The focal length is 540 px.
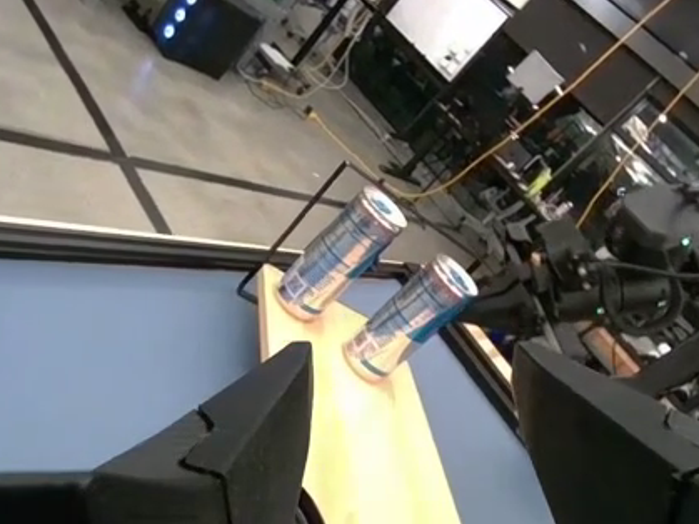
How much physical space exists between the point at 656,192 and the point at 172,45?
2883mm

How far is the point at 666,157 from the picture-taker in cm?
310.2

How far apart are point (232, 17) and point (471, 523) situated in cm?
290.3

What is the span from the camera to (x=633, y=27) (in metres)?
3.158

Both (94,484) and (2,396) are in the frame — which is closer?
(94,484)

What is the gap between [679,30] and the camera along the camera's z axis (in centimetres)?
306.2

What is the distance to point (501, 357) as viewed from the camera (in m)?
0.881

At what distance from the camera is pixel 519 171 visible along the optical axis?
3.407 m

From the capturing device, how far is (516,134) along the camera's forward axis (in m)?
3.382

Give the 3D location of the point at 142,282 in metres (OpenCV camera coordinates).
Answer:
(-0.175, 0.018, 0.462)

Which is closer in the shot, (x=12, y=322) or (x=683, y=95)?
(x=12, y=322)

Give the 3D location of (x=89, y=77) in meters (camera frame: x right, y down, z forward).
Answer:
(-1.077, -0.763, 2.278)

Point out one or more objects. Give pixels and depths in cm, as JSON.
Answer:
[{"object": "monitor", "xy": [446, 10], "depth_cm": 341.2}]

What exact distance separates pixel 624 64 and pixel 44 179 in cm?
310.6

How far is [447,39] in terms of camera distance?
341.8cm

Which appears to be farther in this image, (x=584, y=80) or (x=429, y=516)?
(x=584, y=80)

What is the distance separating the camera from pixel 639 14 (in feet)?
10.340

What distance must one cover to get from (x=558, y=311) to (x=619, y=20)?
3.394 m
